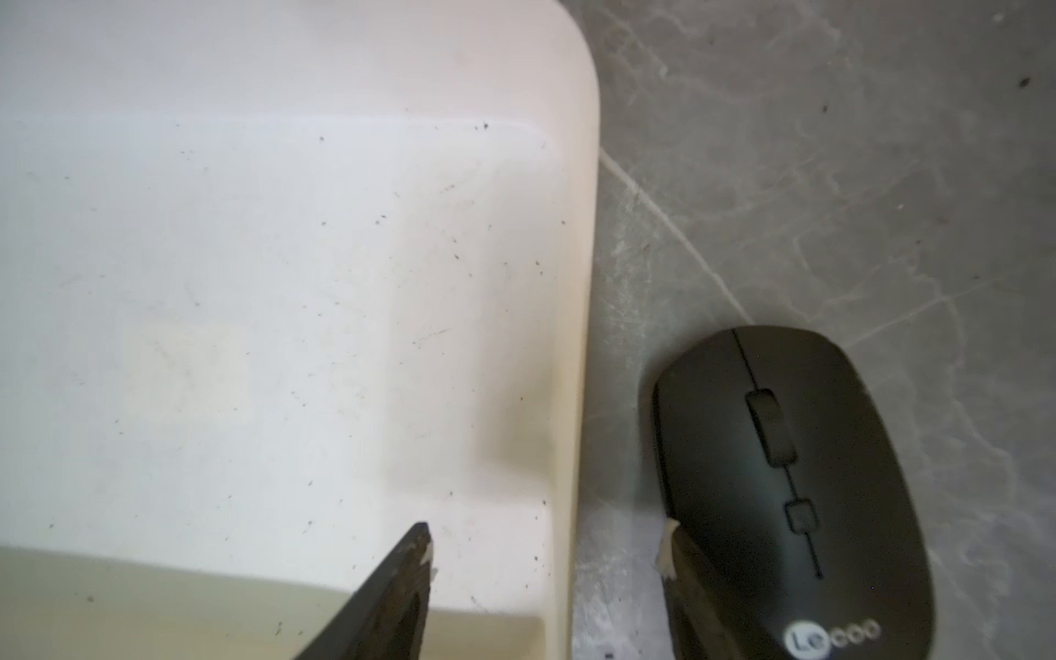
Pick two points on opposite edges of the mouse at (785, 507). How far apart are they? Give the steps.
Physical size ≈ 5.3 cm
Edge pixels: (693, 540), (900, 468)
Size in pixels = √((900 - 693)² + (540 - 468)²) = 219 px
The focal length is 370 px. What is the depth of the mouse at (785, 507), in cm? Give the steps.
Distance = focal length · physical size / size in pixels = 370 · 5.3 / 219 = 9.0 cm
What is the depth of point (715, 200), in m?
0.109
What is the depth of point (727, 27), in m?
0.107
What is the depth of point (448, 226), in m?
0.119
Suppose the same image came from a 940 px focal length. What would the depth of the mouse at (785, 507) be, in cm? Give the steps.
Distance = focal length · physical size / size in pixels = 940 · 5.3 / 219 = 22.7 cm
